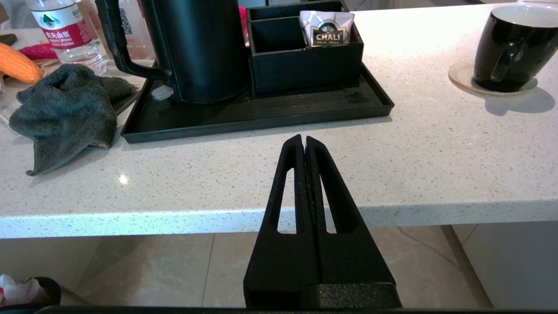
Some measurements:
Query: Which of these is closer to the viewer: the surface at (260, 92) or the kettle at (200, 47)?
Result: The kettle at (200, 47)
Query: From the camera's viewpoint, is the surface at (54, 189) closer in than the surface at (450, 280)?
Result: Yes
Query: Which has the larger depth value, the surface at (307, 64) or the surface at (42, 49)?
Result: The surface at (42, 49)
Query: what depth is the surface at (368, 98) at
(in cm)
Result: 40.9 cm
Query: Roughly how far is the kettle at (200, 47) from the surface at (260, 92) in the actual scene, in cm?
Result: 11.1 cm
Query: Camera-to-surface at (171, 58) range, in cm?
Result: 37.5 cm
